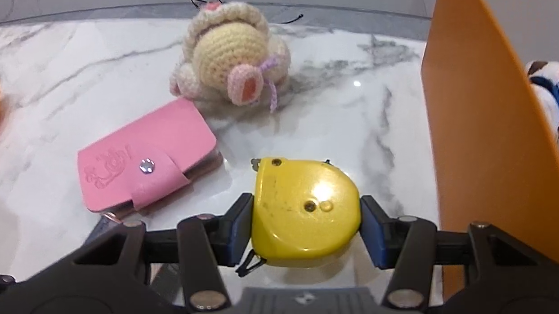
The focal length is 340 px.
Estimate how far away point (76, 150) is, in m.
0.24
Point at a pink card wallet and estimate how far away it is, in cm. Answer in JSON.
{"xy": [137, 165], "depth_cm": 20.2}
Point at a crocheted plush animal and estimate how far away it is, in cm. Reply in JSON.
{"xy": [232, 55], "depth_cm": 21.5}
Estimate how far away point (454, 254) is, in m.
0.08
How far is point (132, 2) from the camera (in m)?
1.27
